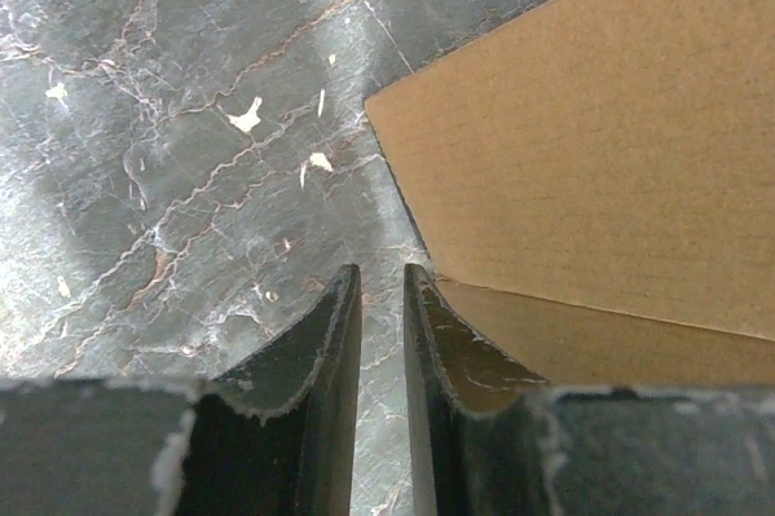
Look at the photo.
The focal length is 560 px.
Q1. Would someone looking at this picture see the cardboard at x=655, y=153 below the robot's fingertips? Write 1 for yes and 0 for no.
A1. 0

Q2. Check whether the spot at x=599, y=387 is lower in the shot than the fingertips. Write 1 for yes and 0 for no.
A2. 1

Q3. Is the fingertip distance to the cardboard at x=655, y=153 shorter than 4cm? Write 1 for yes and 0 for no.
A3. 0

